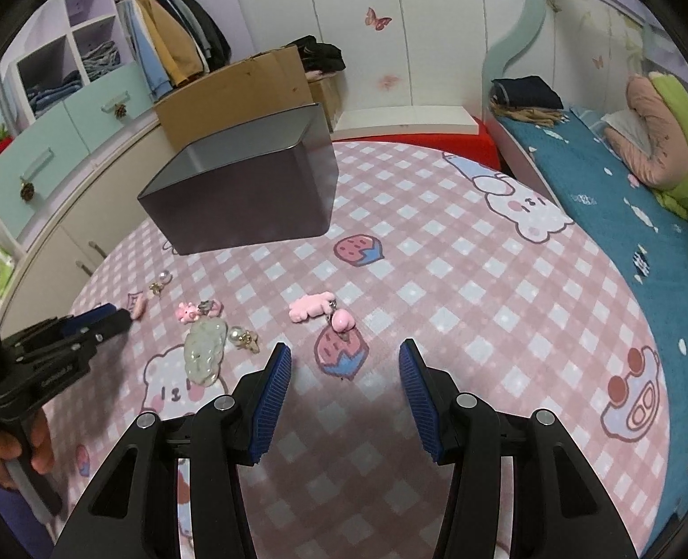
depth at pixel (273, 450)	10.7 centimeters
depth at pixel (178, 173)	17.1 centimeters
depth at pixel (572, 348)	10.3 centimeters
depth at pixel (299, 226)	18.3 centimeters
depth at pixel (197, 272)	19.4 centimeters
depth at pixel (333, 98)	108.6 centimeters
